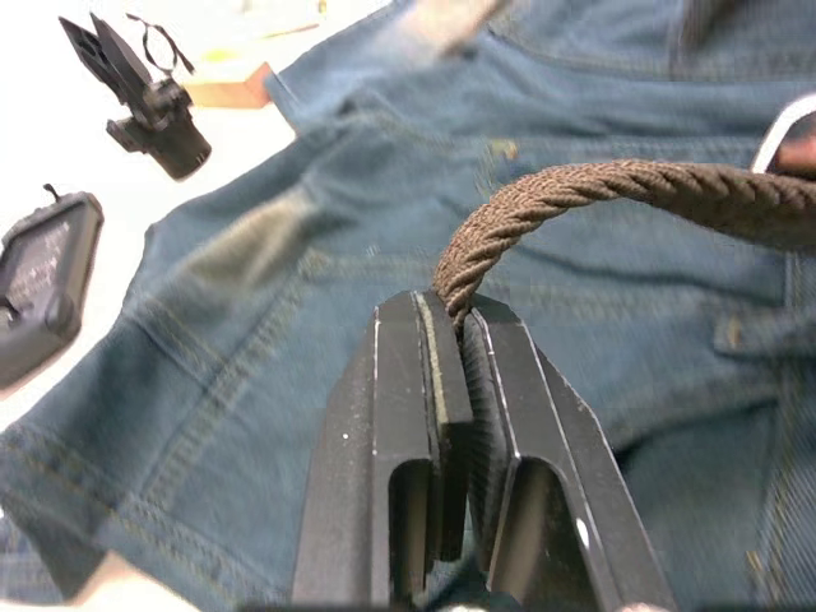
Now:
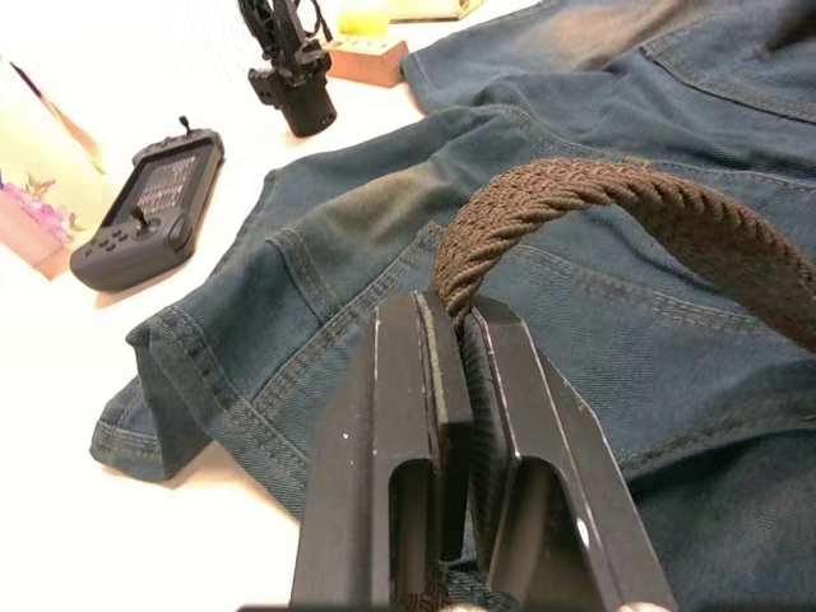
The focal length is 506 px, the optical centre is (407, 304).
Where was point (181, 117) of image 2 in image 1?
[46, 186]
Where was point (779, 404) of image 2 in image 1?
[662, 385]
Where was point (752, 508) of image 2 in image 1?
[649, 506]
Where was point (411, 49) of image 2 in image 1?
[274, 69]
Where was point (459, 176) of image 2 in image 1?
[331, 197]
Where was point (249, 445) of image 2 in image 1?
[147, 546]
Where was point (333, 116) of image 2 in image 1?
[207, 151]
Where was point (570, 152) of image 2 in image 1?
[439, 147]
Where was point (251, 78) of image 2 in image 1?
[110, 130]
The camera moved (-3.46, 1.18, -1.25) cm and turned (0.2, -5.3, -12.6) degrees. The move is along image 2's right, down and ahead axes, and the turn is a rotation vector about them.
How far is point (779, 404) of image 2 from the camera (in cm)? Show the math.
Match in image 1: (662, 385)
Lens distortion: too large to triangulate
Depth by eye ≈ 16.1 cm
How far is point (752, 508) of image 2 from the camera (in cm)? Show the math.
Match in image 1: (649, 506)
Lens distortion: small
Without the rotation = (649, 506) rotated by (-0.2, 5.3, 12.6) degrees = (656, 573)
Disparity in x = 656 − 752 = -96 px
Pixels from centre = 656 − 407 = 249 px
Depth = (focal length × move right − pixels from centre × move ahead) ÷ disparity = (506 × (-3.46) − 249 × (-1.25)) ÷ (-96) = (-1750.76 − (-311.25)) ÷ (-96) = -1439.51 ÷ (-96) = 15.0 cm
